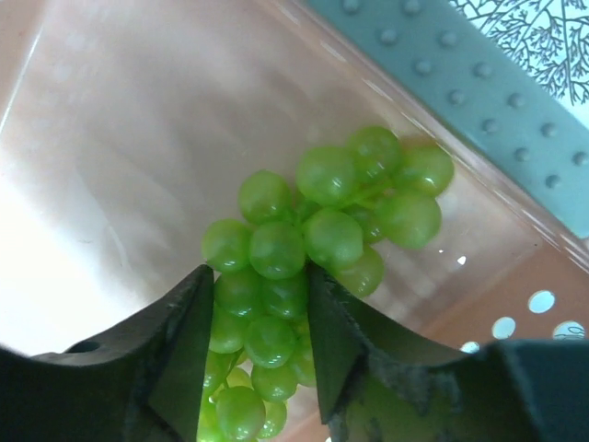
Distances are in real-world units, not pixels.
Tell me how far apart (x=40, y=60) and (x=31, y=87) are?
1.1 centimetres

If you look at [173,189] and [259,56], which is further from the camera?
[173,189]

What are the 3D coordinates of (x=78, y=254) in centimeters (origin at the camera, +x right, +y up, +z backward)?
(-9.9, -1.5, -17.4)

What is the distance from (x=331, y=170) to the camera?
12.8 cm

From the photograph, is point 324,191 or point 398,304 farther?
point 398,304

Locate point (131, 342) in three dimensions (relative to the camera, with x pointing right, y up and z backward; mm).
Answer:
(-32, -24, -75)

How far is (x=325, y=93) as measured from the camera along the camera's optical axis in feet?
0.448

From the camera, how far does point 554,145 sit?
0.137 m

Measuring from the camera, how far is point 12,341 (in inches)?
7.91

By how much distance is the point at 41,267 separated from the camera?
0.587ft

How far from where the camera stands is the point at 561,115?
13.3cm

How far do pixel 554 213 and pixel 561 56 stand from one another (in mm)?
52

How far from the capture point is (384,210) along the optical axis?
135 mm

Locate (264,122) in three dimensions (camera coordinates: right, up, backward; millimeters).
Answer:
(-11, 35, -143)

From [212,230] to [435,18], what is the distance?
0.097m

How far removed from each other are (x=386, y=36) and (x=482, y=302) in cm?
10.5

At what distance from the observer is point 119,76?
14.0 centimetres

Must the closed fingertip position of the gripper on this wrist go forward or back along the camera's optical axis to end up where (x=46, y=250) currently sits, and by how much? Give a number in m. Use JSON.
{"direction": "forward", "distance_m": 0.026}

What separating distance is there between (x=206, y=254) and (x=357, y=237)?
51mm

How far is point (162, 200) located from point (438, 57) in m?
0.112

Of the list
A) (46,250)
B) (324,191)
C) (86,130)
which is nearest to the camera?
(324,191)

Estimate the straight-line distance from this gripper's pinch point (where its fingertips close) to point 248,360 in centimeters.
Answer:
3.3

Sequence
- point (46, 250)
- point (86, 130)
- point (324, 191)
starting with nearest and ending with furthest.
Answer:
point (324, 191)
point (86, 130)
point (46, 250)

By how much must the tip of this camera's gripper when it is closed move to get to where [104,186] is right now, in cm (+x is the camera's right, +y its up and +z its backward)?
(-6.6, 3.4, -1.0)

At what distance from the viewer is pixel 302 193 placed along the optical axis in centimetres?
14.8

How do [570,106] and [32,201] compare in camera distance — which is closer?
[570,106]

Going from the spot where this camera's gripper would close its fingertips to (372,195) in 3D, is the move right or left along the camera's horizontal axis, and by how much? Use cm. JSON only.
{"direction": "right", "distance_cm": 3.9}
